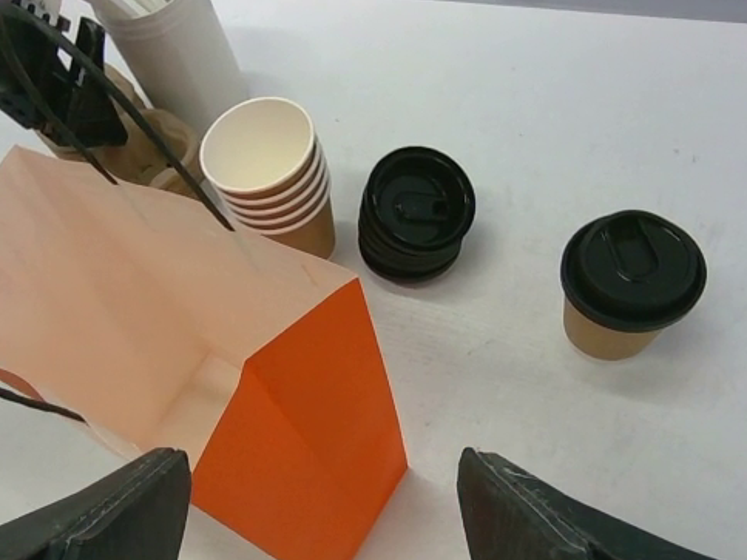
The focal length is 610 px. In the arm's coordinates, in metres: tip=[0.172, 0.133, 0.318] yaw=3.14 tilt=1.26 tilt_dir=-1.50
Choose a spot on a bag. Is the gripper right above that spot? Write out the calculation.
Bag: pixel (192, 335)
Where the gripper would land: (413, 545)
Offset right in the image ≈ -0.167 m
Offset up in the image ≈ 0.163 m
Image right, in the arm's axes = (cos(yaw), sin(yaw)) = (cos(3.14), sin(3.14)) = (-1.000, 0.002)
Image up, in the arm's axes = (-sin(yaw), cos(yaw)) = (-0.002, -1.000)
Move = offset right × image right + offset up × image up = -0.167 × (-1.000, 0.002) + 0.163 × (-0.002, -1.000) = (0.167, -0.163) m
Target = tip + move = (0.172, 0.133) + (0.167, -0.163) = (0.339, -0.030) m
Distance to move = √(0.167² + (-0.163)²) = 0.233 m
Lined up (within 0.02 m)? 0.233 ≥ 0.02, so no
